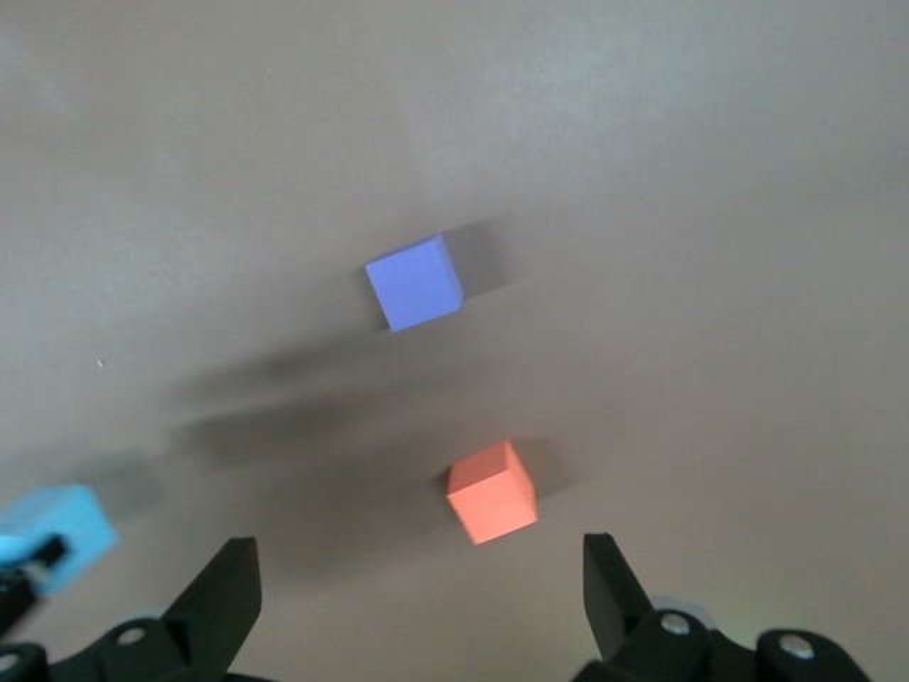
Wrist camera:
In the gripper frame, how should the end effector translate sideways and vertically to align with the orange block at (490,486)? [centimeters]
right: 4.4 cm; down: 10.8 cm
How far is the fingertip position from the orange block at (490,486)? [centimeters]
34.5 cm
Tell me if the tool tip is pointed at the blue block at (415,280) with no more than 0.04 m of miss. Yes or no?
no
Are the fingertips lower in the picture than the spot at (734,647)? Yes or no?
no
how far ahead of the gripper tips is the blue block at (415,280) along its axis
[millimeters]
288 mm
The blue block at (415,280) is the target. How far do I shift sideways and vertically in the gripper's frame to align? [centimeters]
left: 2.0 cm; up: 7.7 cm
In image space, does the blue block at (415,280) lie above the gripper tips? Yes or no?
yes
